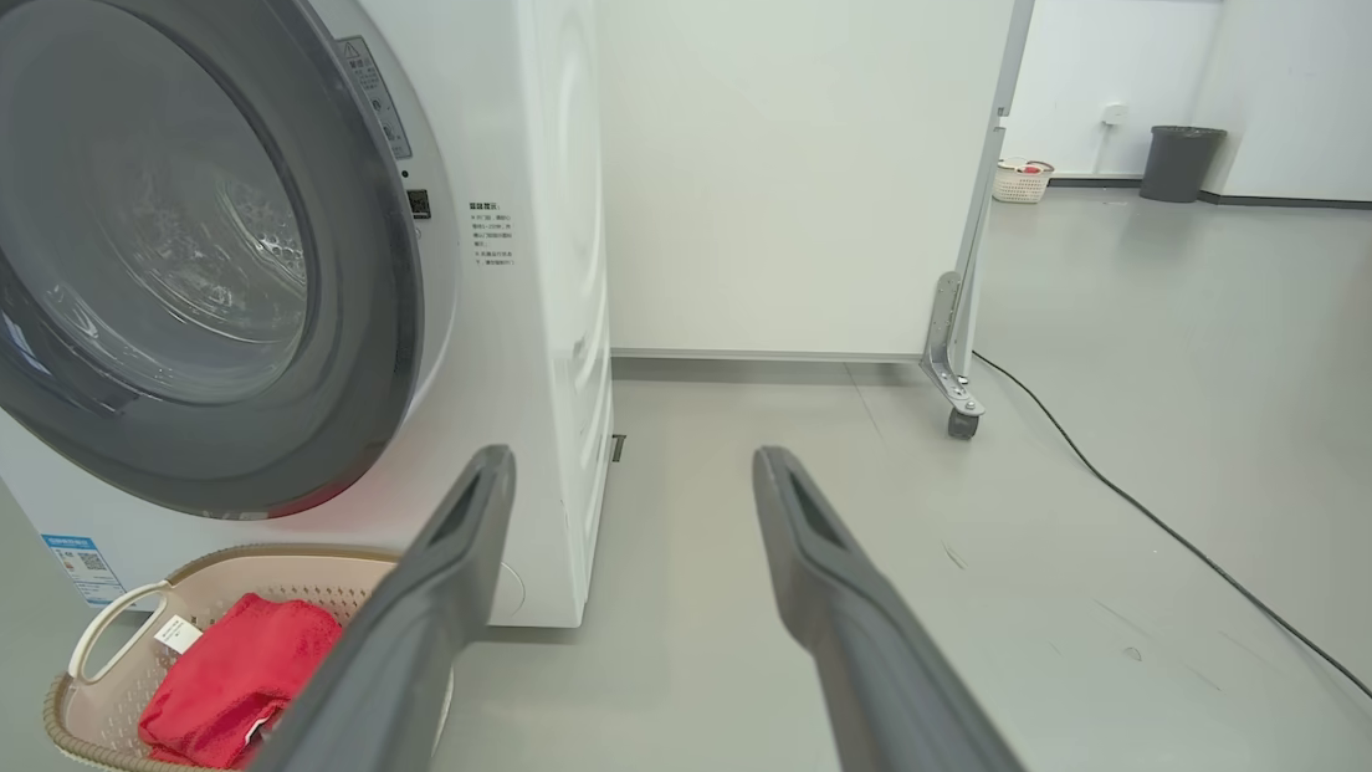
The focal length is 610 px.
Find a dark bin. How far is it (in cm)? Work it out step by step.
Pixel: (1179, 164)
Edge pixels: (1148, 156), (1208, 169)
Size in pixels = sqrt((1208 - 1148)^2 + (169 - 156)^2) = 61 px
Physical size ≈ 25.8 cm
Distance from the camera = focal length * physical size / size in pixels = 610 * 25.8 / 61 = 258.0 cm
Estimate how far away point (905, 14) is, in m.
0.801
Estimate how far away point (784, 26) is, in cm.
82.7
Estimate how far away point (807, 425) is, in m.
1.033
